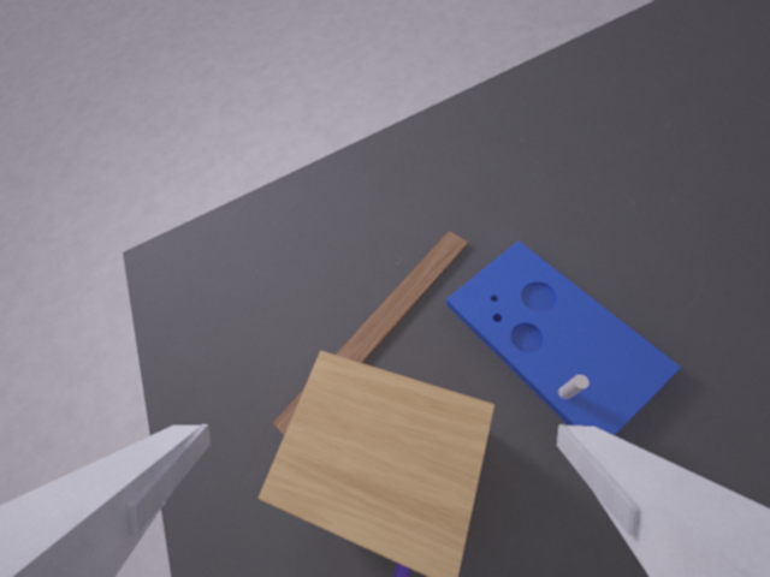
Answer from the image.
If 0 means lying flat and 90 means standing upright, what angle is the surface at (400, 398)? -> 0 degrees
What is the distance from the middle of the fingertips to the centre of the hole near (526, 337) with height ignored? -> 11.0 cm
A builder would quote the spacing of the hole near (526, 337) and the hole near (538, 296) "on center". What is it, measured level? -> 3.4 cm
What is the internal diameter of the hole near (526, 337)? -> 2.2 cm
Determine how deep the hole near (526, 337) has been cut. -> 0.6 cm
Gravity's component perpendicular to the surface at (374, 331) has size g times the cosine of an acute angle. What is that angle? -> 0 degrees
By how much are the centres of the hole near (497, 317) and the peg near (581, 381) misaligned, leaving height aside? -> 6.5 cm
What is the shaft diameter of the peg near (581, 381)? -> 0.8 cm
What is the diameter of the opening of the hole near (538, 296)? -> 2.5 cm
